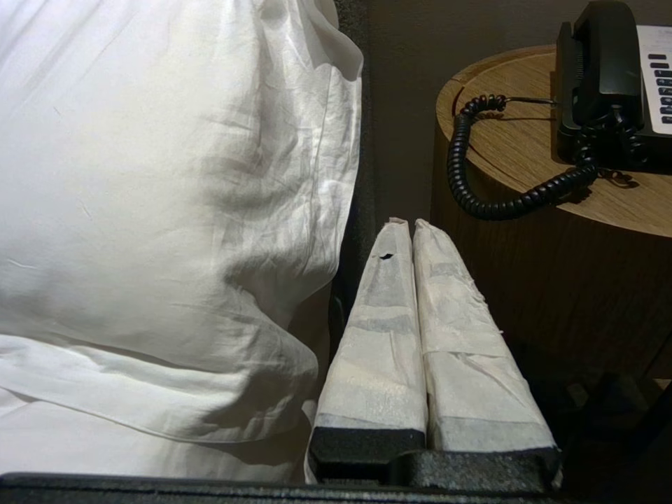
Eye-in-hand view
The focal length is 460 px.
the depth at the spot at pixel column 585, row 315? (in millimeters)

354

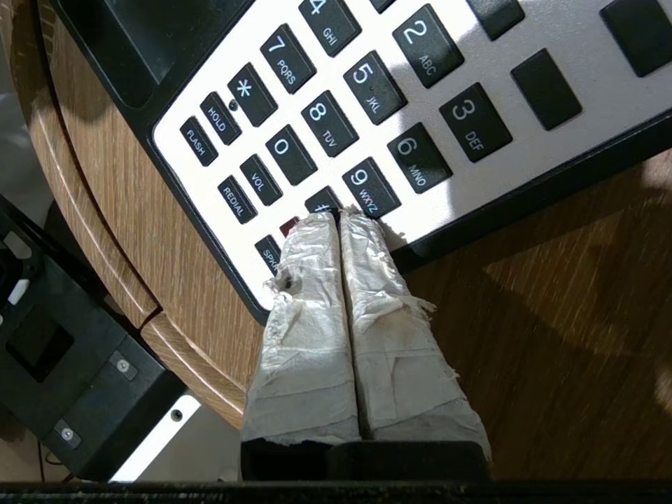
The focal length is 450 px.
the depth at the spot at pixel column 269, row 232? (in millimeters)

140

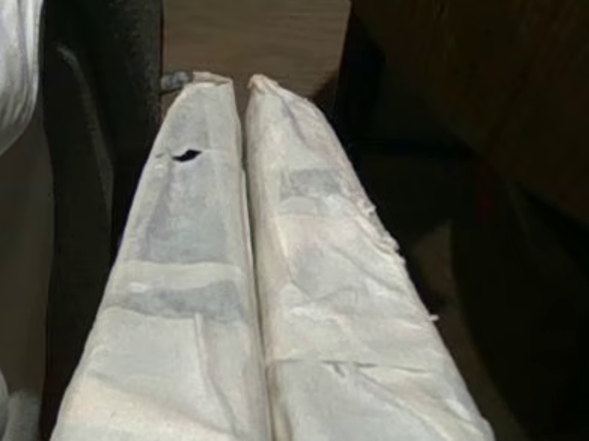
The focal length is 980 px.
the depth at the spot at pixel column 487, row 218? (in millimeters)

807

